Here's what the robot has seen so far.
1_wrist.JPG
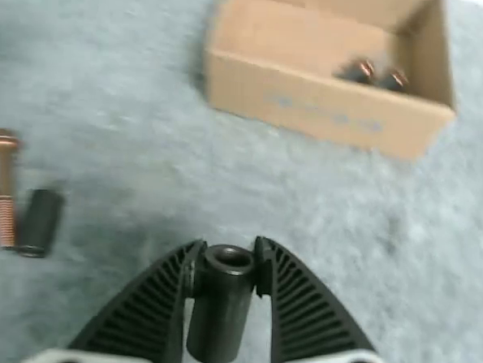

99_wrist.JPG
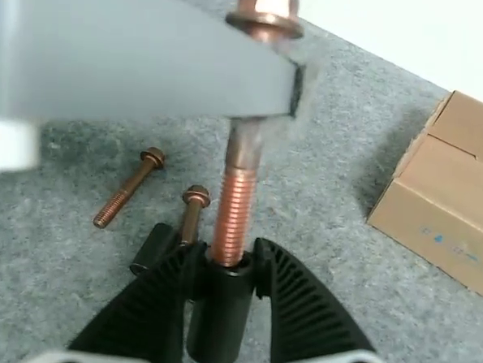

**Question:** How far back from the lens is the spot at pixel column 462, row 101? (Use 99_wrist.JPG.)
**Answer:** 32.0 centimeters.

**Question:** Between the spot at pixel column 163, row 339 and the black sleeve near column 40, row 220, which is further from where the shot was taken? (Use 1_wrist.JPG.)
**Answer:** The black sleeve near column 40, row 220.

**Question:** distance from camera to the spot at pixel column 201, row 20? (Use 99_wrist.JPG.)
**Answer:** 6.1 centimeters.

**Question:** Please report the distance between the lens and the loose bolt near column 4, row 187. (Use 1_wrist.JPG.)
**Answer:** 21.0 centimeters.

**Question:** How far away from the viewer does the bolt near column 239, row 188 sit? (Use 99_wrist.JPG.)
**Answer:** 11.0 centimeters.

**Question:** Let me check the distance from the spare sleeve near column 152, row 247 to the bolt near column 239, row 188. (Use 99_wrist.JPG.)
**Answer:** 13.9 centimeters.

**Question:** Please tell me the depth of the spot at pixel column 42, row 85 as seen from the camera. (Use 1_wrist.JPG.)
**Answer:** 25.6 centimeters.

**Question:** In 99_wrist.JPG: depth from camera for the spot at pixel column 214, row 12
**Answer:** 48.7 centimeters.

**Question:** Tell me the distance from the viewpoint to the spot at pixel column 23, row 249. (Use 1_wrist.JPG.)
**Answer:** 19.2 centimeters.

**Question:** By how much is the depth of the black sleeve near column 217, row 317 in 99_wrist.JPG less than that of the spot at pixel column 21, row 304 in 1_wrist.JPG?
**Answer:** 6.9 centimeters.

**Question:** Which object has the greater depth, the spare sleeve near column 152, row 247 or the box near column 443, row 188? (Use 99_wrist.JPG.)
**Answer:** The box.

